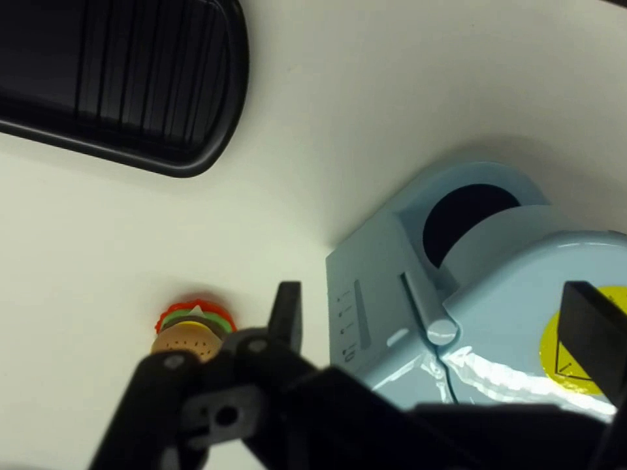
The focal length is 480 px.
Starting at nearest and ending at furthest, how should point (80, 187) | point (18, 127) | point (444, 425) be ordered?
point (444, 425) < point (18, 127) < point (80, 187)

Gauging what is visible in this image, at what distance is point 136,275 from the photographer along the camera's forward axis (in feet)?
1.526

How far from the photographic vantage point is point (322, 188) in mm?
431

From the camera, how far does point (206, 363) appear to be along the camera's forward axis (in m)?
0.117

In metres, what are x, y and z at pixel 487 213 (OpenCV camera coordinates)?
(0.137, -0.017, 0.373)

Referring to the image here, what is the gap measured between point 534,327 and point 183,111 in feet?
1.024

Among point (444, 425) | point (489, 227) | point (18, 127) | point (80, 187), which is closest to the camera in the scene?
point (444, 425)

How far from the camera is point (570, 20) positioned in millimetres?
378

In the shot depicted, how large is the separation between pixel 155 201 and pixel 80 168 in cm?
6.7

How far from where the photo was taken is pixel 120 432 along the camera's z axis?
0.089 meters

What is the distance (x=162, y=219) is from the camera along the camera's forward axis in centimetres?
44.2

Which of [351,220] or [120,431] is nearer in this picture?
[120,431]

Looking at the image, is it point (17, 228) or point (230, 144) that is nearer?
point (230, 144)

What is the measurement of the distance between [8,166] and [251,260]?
0.729ft

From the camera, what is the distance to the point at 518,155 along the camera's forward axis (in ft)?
1.379

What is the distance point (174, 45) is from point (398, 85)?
0.182 meters

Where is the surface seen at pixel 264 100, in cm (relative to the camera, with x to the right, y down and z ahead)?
(-4.1, -11.2, 40.2)

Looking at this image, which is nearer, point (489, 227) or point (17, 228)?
point (489, 227)

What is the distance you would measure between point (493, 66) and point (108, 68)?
312 millimetres

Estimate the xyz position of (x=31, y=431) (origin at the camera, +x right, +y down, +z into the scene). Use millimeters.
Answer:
(-311, 218, 543)

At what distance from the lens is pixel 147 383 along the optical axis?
0.337 ft

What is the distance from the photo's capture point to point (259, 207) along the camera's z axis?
0.438 metres

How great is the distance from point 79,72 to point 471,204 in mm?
332
